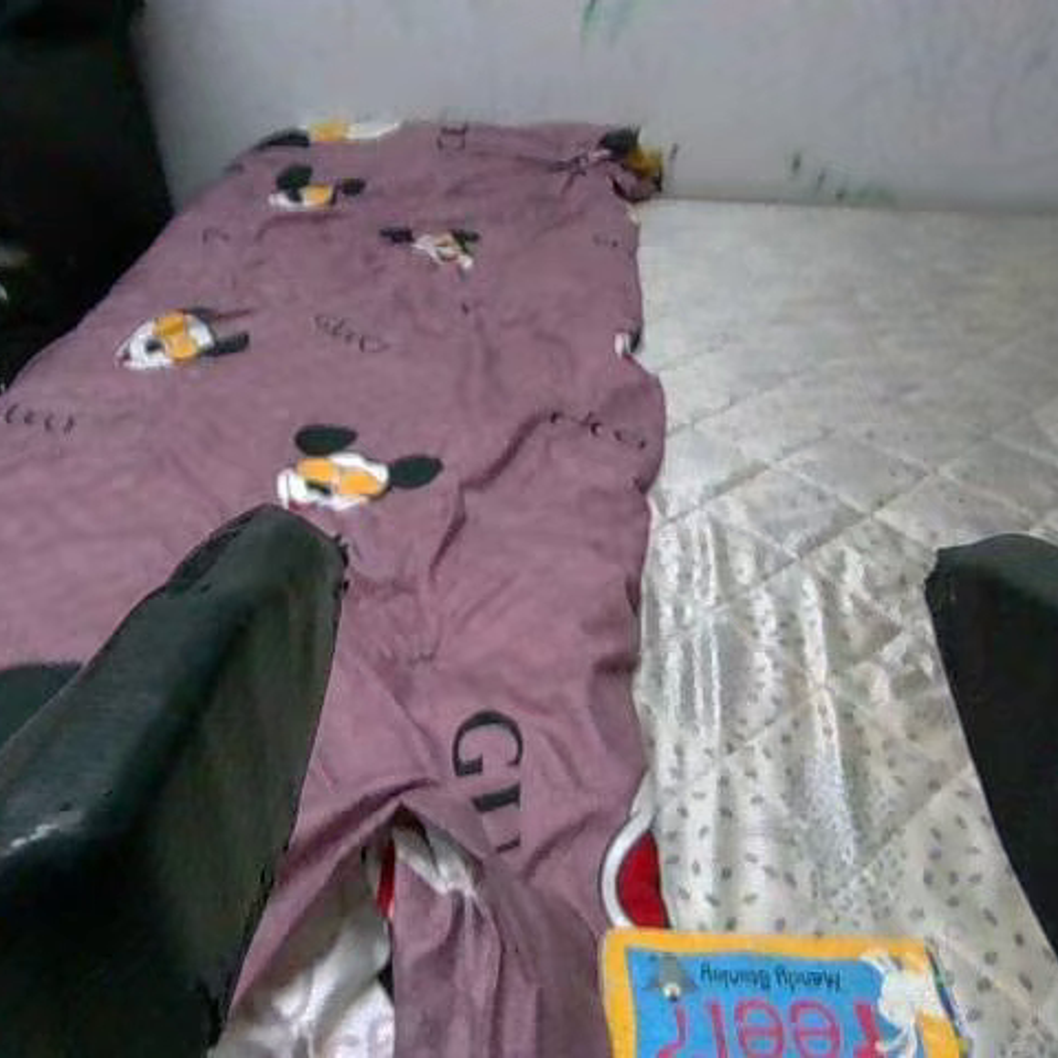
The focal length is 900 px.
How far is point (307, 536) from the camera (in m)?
0.091
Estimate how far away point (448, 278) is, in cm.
103.2
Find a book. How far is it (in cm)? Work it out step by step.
Pixel: (686, 992)
Opposite edges: (602, 992), (946, 992)
Apparent span = 946 - 602 = 344 px
Real span: about 16.5 cm
Distance = focal length * real span / apparent span = 900 * 16.5 / 344 = 43.2 cm
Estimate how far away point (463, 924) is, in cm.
36.1
